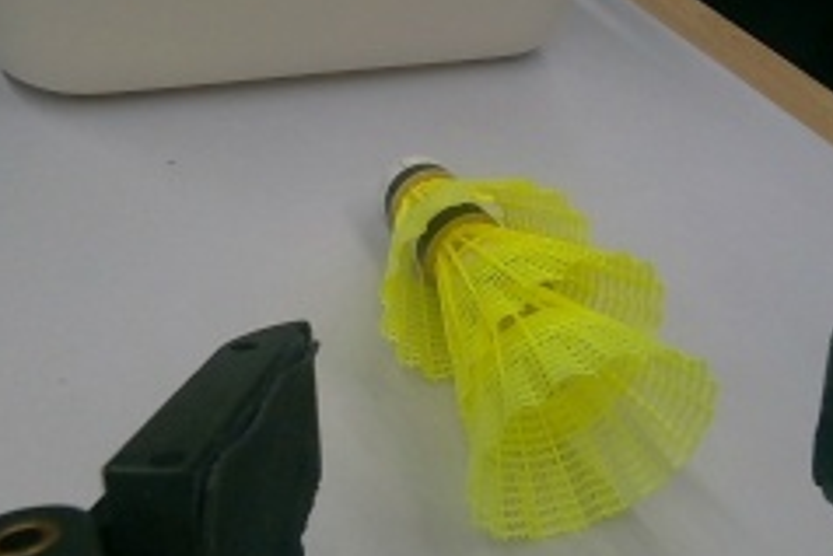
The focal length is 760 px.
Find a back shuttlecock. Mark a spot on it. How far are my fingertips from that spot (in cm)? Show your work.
Where the fingertips would meet: at (563, 365), depth ≈ 11.2 cm
Back shuttlecock: at (523, 312), depth ≈ 18.9 cm
Ahead = object depth − fingertip depth = 18.9 − 11.2 = 7.7 cm
Right of the fingertips ≈ -0.4 cm
Down from the fingertips ≈ -0.9 cm
Total distance = √(ahead² + right² + down²) = √(7.7² + (-0.4)² + (-0.9)²) = 7.8 cm
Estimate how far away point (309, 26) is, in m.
0.291
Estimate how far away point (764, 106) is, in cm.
39.0
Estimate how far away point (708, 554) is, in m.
0.204
